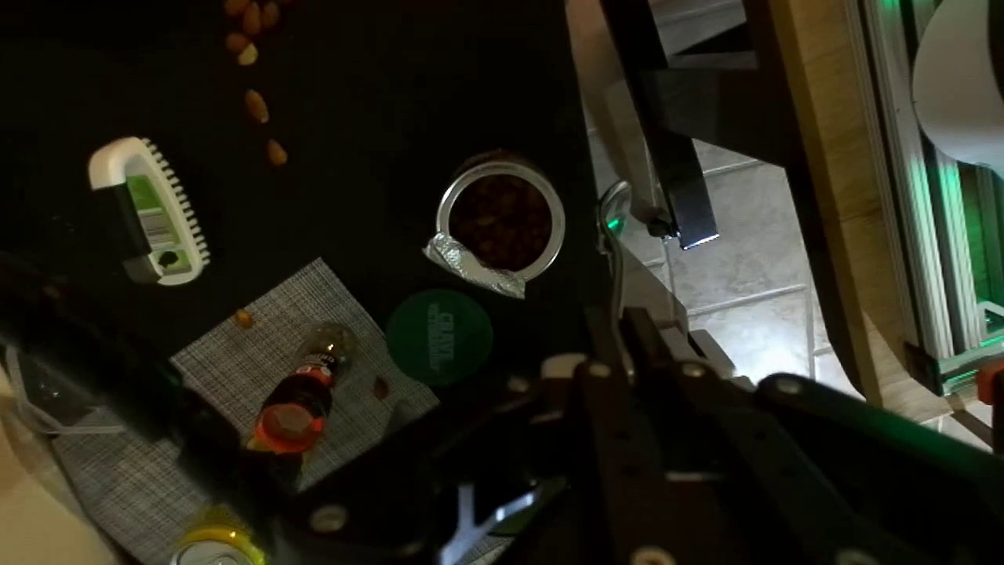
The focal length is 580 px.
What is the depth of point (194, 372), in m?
0.479
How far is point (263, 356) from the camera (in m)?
0.476
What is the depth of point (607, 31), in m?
1.016
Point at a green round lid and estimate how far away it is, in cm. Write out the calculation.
Position in the image: (439, 338)
Opposite edges: (394, 361), (485, 311)
Apparent size = √((485 - 394)² + (361 - 311)²) = 104 px
Physical size ≈ 8.8 cm
Distance = focal length · physical size / apparent size = 580 · 8.8 / 104 = 49.1 cm
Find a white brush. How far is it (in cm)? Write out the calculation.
Position in the image: (184, 227)
Opposite edges: (111, 142), (181, 285)
Apparent size = √((181 - 111)² + (285 - 142)²) = 159 px
Physical size ≈ 10.7 cm
Distance = focal length · physical size / apparent size = 580 · 10.7 / 159 = 39.0 cm
